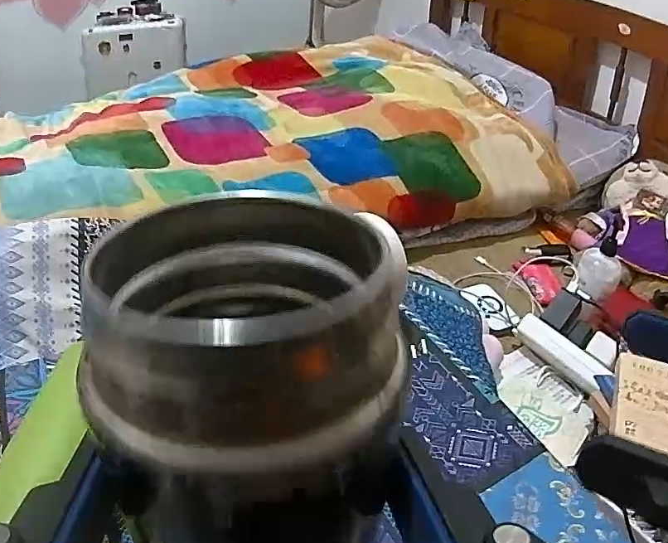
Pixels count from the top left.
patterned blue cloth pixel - x=452, y=436
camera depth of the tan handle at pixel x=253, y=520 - Can't see any tan handle
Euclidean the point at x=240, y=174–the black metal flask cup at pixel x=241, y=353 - 68.9 centimetres
